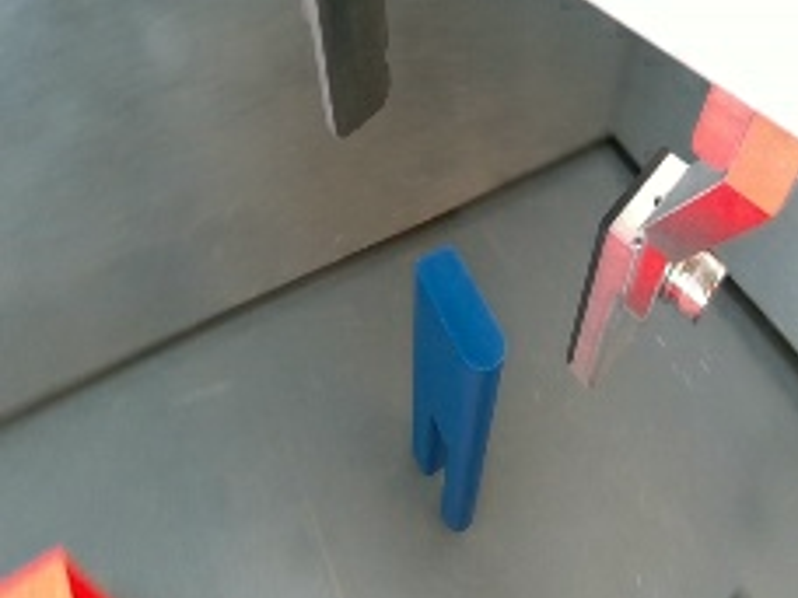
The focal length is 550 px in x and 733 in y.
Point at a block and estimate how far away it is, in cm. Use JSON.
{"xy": [460, 344], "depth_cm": 16.8}
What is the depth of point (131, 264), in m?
0.263
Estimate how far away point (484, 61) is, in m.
0.322
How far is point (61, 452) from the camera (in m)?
0.250
